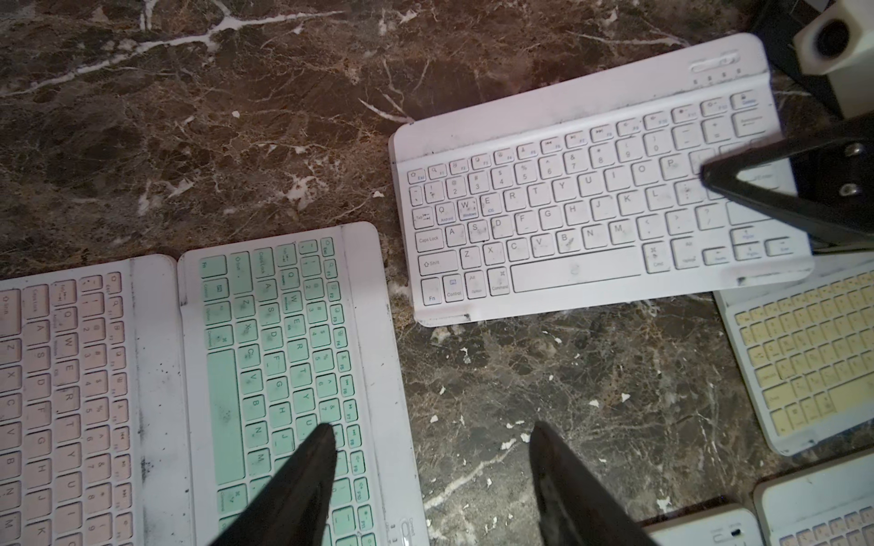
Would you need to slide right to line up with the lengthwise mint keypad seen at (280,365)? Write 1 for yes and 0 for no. 0
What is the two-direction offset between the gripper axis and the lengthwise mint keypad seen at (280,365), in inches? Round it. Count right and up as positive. (-4, -3)
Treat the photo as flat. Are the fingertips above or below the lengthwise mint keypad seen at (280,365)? below
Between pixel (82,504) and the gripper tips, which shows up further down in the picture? pixel (82,504)
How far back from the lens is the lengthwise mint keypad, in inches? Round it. 9
